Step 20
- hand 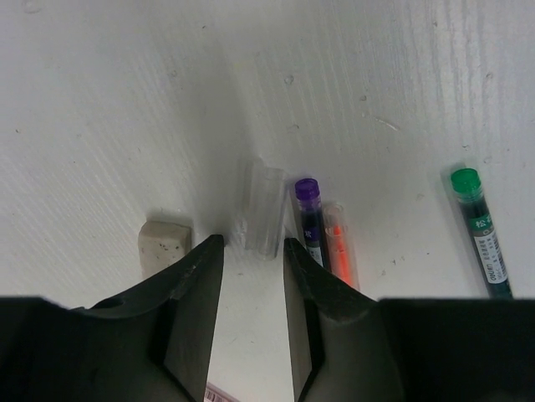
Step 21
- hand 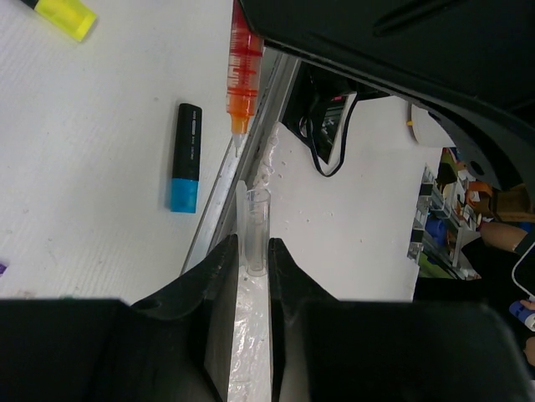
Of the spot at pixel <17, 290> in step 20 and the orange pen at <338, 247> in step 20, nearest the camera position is the orange pen at <338, 247> in step 20.
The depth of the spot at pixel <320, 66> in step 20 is 10.9 centimetres.
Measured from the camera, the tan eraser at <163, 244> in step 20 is 13.8 centimetres away.
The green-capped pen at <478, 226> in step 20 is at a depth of 13.0 centimetres.
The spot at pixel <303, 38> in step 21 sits 8.5 centimetres from the camera.
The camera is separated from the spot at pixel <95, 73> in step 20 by 11.3 centimetres.
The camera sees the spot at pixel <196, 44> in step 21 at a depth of 32.5 centimetres.
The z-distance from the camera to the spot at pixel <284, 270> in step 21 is 10.0 centimetres.
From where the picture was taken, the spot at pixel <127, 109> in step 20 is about 11.9 centimetres away.
